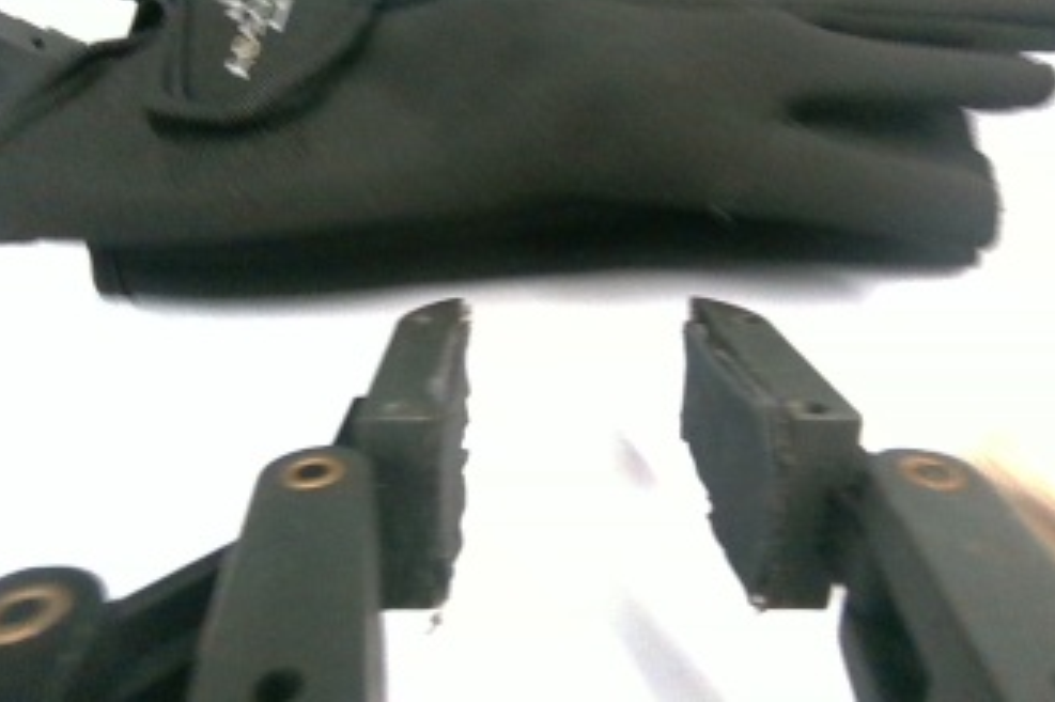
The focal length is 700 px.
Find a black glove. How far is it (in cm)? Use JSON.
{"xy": [716, 75], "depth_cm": 14.1}
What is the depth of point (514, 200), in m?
0.143
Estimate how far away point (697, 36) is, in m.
0.143
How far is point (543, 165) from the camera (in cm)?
13.9
